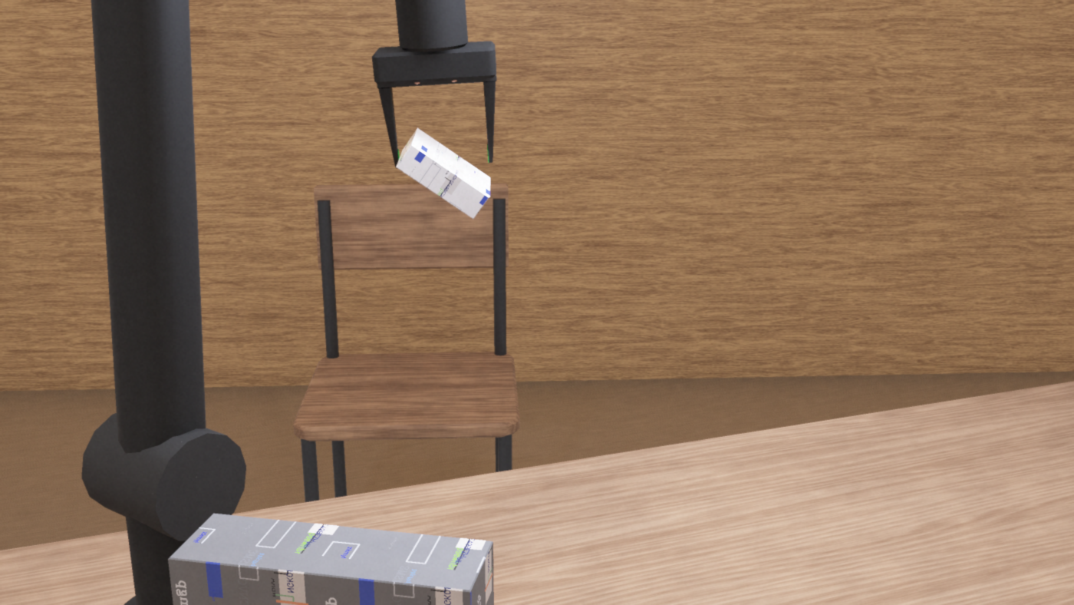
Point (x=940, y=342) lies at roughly 3.54 m from the camera.
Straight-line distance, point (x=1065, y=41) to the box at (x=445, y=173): 2.95 m.
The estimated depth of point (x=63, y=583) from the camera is 0.94 m.
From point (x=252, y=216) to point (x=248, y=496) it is 0.97 m.
